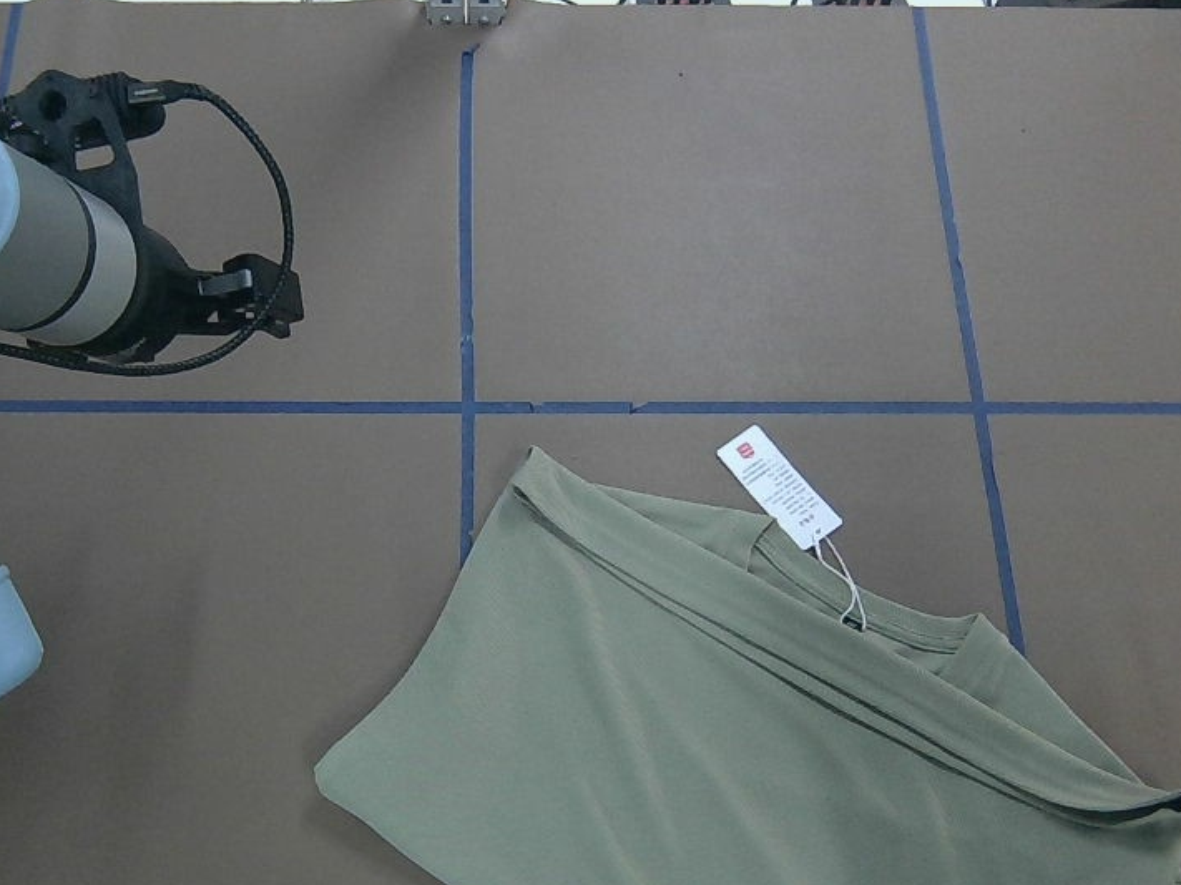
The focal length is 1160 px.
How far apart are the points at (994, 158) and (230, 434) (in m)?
0.68
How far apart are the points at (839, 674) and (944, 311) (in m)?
0.33
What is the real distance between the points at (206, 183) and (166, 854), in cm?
54.7
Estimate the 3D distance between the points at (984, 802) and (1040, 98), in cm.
62.9
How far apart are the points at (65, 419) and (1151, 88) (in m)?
0.96
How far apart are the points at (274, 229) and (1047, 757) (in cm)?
70.8
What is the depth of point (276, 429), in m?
0.89
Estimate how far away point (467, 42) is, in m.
1.02
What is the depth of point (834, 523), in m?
0.87
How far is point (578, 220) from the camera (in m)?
0.97
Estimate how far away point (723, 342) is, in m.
0.92
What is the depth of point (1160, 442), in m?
0.90
